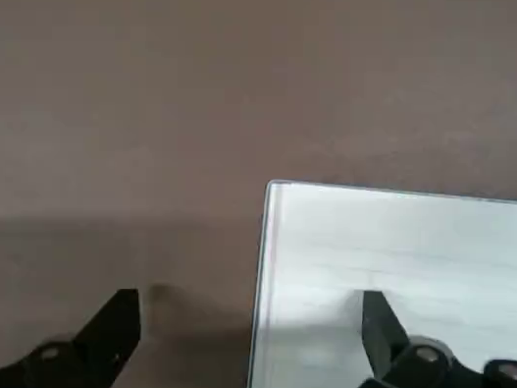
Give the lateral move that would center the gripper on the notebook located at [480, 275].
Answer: right by 0.088 m
